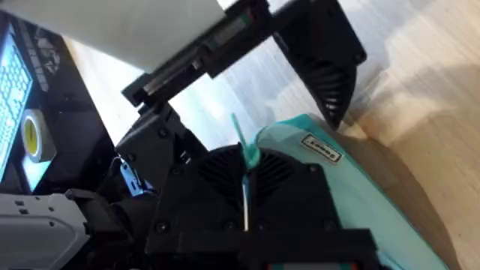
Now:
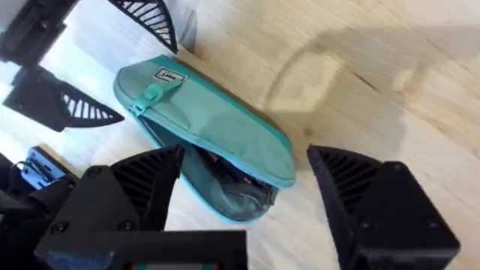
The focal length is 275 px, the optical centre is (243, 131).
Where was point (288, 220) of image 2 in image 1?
out of view
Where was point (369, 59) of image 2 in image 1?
out of view
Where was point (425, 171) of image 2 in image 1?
out of view
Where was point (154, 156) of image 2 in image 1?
on the gripper
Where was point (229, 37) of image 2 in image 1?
[429, 127]
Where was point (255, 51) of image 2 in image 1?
[468, 162]
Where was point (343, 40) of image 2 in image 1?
out of view
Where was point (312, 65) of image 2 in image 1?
out of view
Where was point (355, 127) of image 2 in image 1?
out of view
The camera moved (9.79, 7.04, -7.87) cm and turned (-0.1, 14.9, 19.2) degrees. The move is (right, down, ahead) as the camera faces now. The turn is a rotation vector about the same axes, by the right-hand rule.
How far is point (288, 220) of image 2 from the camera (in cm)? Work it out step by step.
In image 1: out of view, so can't triangulate
Estimated depth ≈ 37.1 cm
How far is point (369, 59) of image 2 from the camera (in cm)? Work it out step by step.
In image 1: out of view, so can't triangulate
Estimated depth ≈ 29.6 cm
